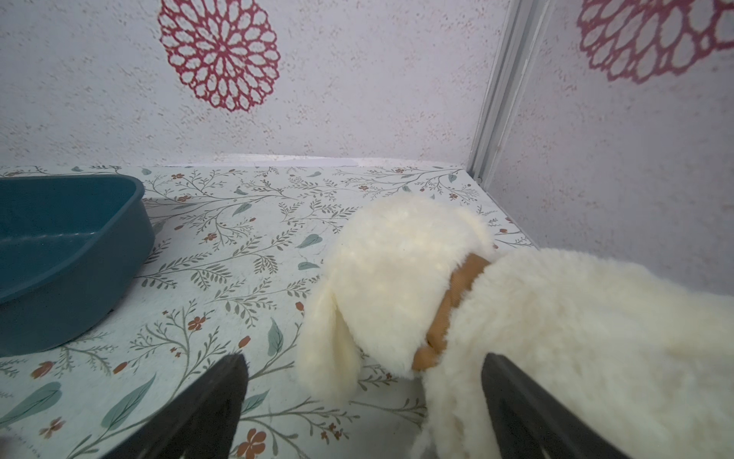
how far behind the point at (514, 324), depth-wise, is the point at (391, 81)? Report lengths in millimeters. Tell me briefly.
Just about 332 mm.
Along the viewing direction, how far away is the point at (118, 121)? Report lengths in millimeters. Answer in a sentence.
It's roughly 433 mm from the lens.
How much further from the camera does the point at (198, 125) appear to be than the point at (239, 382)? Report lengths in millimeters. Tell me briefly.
Close to 358 mm.
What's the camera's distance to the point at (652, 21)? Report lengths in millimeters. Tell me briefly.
Roughly 254 mm.
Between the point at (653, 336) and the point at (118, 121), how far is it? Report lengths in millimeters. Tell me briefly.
Close to 660 mm.
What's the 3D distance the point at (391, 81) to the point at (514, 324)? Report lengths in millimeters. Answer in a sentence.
They're about 431 mm apart.
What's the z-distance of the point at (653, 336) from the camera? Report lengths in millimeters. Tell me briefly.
Roughly 105 mm from the viewpoint.
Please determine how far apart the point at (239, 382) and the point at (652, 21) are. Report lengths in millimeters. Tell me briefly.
442 mm
